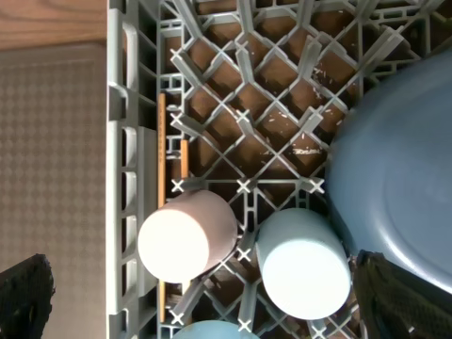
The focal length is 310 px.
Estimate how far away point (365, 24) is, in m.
0.280
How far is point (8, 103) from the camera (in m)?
0.396
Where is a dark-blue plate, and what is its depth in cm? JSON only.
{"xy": [426, 179], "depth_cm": 19.4}
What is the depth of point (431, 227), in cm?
19.3
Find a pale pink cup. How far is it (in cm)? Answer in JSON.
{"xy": [185, 234], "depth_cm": 22.4}
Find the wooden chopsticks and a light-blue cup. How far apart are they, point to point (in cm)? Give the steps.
Wooden chopsticks: pixel (160, 150), depth ≈ 32.1 cm
Light-blue cup: pixel (303, 262), depth ≈ 20.5 cm
Offset in the image plane ≈ 13.7 cm
Depth offset = 32.1 − 20.5 = 11.6 cm
Total distance = √(offset in the image plane² + depth offset²) = √(13.7² + 11.6²) = 18.0 cm
